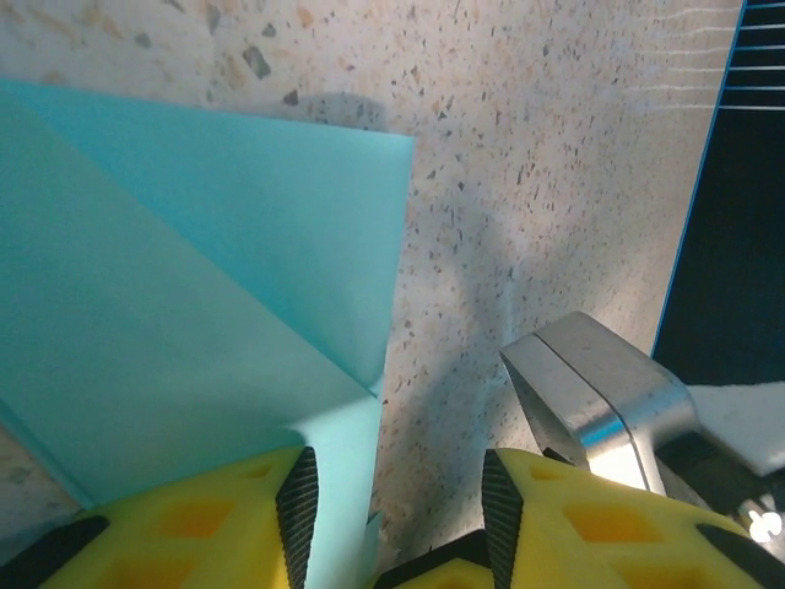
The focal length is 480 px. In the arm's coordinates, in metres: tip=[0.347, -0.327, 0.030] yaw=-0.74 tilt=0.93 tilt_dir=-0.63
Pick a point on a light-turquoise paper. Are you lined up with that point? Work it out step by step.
Light-turquoise paper: pixel (200, 260)
Going straight down, the gripper lands at: (335, 435)
Error right in the image ≈ -0.024 m
Error up in the image ≈ 0.046 m
Image right, in the arm's axes = (cos(yaw), sin(yaw)) = (cos(-0.74), sin(-0.74)) = (0.738, -0.674)
Image up, in the arm's axes = (-sin(yaw), cos(yaw)) = (0.674, 0.738)
Move = error right · image right + error up · image up = -0.024 · (0.738, -0.674) + 0.046 · (0.674, 0.738) = (0.013, 0.050) m
Target = tip + move = (0.347, -0.327) + (0.013, 0.050) = (0.360, -0.277) m
Distance to move = √(0.013² + 0.050²) = 0.052 m
Lined up (within 0.02 m)? 0.052 ≥ 0.02, so no
